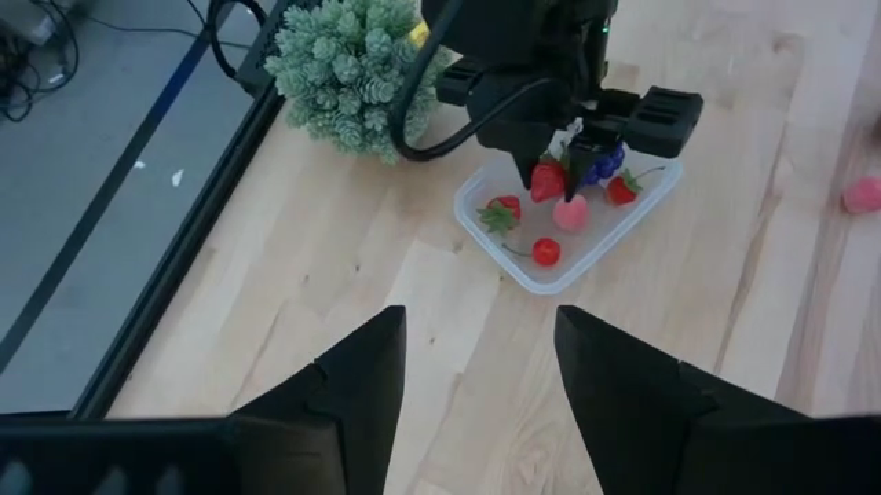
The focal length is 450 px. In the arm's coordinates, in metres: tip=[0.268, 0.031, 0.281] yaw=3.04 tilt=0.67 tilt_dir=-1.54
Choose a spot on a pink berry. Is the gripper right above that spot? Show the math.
Pink berry: at (570, 212)
Spot straight below the gripper: (494, 378)
Gap right in the image ≈ 0.071 m
Gap up in the image ≈ 0.139 m
Image right, in the arm's axes = (cos(yaw), sin(yaw)) = (cos(3.04), sin(3.04)) = (-0.995, 0.101)
Image up, in the arm's axes = (-sin(yaw), cos(yaw)) = (-0.101, -0.995)
Move = gap right · image right + gap up · image up = 0.071 · (-0.995, 0.101) + 0.139 · (-0.101, -0.995) = (-0.085, -0.131) m
Goal = tip + move = (0.268, 0.031) + (-0.085, -0.131) = (0.183, -0.100) m
Length of the move = √((-0.085)² + (-0.131)²) = 0.156 m
Lined up (within 0.02 m)? 0.156 ≥ 0.02, so no
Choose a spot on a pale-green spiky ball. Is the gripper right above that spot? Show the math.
Pale-green spiky ball: at (337, 68)
Spot straight below the gripper: (494, 378)
Gap right in the image ≈ -0.109 m
Gap up in the image ≈ 0.223 m
Image right, in the arm's axes = (cos(yaw), sin(yaw)) = (cos(3.04), sin(3.04)) = (-0.995, 0.101)
Image up, in the arm's axes = (-sin(yaw), cos(yaw)) = (-0.101, -0.995)
Move = gap right · image right + gap up · image up = -0.109 · (-0.995, 0.101) + 0.223 · (-0.101, -0.995) = (0.086, -0.233) m
Goal = tip + move = (0.268, 0.031) + (0.086, -0.233) = (0.354, -0.202) m
Length of the move = √(0.086² + (-0.233)²) = 0.248 m
Lined up (within 0.02 m)? 0.248 ≥ 0.02, so no
